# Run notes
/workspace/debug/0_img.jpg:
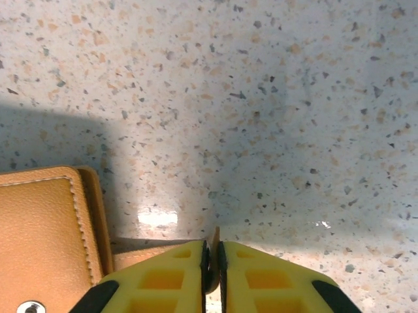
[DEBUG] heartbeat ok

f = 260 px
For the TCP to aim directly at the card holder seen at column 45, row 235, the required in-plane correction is 7 cm to the left and 0 cm up.
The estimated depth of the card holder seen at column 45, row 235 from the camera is 10 cm.
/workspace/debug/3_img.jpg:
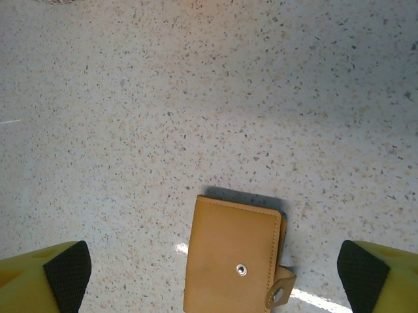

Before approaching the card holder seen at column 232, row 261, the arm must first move 2 cm to the right and 9 cm down.
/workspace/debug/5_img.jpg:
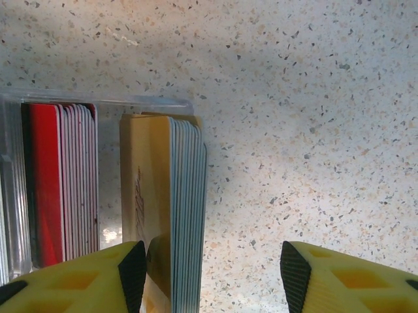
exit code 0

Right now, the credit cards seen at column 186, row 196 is 3 cm from the gripper tips.
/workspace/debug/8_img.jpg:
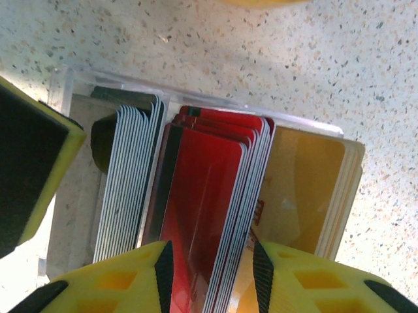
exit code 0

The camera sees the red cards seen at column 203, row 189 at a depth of 9 cm.
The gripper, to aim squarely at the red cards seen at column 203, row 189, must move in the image up.
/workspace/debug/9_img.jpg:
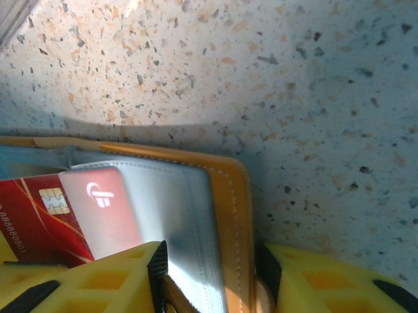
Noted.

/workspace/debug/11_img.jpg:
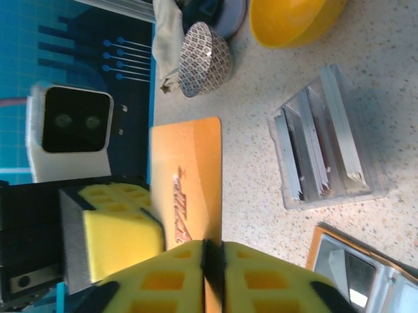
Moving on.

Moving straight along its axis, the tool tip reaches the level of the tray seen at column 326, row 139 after 13 cm.
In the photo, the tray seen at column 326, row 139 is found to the right of the gripper.
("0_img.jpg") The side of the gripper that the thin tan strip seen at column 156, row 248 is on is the left.
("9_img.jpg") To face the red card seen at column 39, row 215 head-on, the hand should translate 7 cm to the left and 0 cm up.
